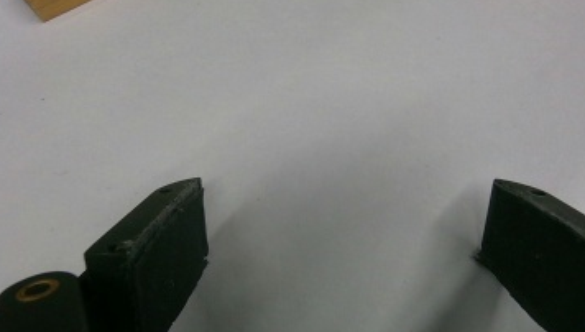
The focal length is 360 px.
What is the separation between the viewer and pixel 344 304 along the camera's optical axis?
0.101 m

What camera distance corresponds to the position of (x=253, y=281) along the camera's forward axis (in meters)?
0.093

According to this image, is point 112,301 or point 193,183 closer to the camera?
point 112,301

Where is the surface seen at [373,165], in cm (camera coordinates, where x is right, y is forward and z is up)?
(2.5, 10.7, 0.0)

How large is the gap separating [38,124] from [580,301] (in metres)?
0.167

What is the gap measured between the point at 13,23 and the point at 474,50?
0.194 m

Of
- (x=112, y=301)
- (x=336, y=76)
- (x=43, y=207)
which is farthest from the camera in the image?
(x=336, y=76)

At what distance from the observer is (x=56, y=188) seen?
12.3 centimetres

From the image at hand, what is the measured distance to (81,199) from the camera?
0.118 meters

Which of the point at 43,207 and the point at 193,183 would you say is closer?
the point at 193,183

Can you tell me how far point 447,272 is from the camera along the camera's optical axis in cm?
10.2

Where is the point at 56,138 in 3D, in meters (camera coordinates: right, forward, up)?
(-0.084, 0.132, 0.010)

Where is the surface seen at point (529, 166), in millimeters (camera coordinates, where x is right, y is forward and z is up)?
(72, 103, 0)

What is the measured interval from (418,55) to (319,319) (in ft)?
0.355

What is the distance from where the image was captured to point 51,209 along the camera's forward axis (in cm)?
11.9

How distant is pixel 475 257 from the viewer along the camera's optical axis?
0.310ft

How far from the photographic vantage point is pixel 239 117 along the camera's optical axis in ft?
0.422

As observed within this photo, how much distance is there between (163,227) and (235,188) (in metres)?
0.032

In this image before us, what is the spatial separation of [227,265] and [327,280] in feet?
0.101

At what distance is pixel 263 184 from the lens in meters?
0.104

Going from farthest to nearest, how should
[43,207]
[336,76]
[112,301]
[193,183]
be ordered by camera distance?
[336,76] > [43,207] > [193,183] > [112,301]

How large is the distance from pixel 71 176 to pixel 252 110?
6.5cm
